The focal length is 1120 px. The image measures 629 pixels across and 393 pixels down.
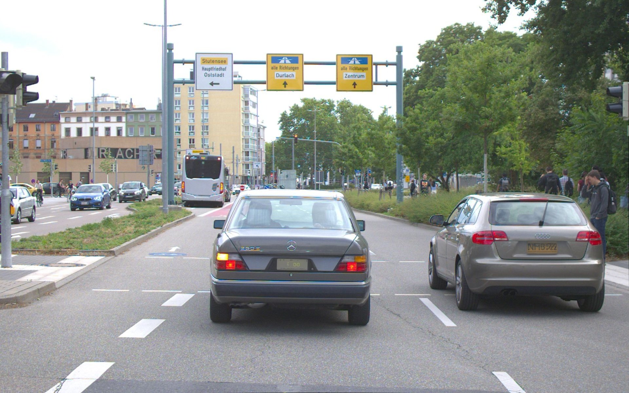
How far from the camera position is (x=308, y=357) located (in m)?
9.72

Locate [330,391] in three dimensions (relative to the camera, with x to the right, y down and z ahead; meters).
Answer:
(0.13, 1.43, 8.12)

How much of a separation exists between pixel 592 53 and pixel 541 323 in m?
31.1

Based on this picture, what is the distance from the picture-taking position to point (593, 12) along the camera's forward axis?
40476 millimetres

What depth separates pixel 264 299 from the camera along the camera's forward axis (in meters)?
10.6

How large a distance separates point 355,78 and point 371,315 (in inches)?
1637

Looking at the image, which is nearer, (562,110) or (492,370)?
(492,370)

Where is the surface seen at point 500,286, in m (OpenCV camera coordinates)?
(2.11, 1.05, 12.61)

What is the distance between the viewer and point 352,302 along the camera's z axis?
10523 millimetres

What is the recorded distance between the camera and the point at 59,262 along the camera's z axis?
18661 millimetres

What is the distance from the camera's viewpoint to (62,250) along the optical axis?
2104 cm

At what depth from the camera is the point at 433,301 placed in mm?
14626

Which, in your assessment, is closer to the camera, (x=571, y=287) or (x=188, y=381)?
(x=188, y=381)

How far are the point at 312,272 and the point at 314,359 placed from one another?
3.84 ft

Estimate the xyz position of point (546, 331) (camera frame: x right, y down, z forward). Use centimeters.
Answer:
(250, 147, 1196)

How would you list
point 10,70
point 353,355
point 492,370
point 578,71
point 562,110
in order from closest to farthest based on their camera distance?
point 492,370 < point 353,355 < point 10,70 < point 578,71 < point 562,110

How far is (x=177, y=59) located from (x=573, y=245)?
35.4 m

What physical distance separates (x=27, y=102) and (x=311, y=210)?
352 inches

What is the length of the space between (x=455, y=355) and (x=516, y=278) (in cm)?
276

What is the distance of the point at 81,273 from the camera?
16976mm

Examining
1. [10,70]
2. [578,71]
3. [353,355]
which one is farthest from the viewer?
[578,71]

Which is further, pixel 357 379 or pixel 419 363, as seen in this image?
pixel 419 363

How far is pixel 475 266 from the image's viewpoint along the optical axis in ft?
44.0
